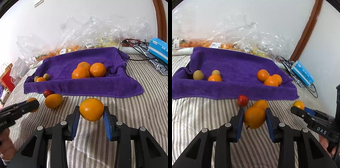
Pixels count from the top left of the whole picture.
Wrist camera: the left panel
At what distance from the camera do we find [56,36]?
408mm

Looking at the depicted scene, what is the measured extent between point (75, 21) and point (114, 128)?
0.493 m

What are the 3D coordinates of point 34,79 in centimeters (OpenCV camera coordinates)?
(-19.5, -2.1, 26.9)

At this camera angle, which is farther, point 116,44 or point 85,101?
point 116,44

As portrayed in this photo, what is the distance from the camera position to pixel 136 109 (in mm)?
118

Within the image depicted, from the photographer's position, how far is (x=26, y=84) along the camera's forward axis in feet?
0.792

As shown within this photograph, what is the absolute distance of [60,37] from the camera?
41.3 centimetres

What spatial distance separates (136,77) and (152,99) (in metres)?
0.076

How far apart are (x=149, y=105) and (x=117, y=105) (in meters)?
0.068

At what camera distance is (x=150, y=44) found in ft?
0.615

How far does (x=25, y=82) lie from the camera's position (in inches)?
10.01

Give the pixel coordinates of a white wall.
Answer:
(51, 19)

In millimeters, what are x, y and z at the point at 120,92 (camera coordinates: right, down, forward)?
(71, 16, 144)

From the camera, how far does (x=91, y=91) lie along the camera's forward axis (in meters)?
0.167

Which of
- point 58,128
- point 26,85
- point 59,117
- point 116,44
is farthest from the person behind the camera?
point 116,44

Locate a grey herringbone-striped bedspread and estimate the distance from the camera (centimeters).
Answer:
(154, 103), 10.9 centimeters

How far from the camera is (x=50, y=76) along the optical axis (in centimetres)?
28.6

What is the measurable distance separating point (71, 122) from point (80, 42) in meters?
0.427

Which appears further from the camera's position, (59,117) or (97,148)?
(59,117)

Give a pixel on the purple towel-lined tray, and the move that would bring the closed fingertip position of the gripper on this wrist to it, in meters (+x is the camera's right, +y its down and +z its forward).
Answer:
(90, 85), offset (-0.001, -0.040, 0.034)
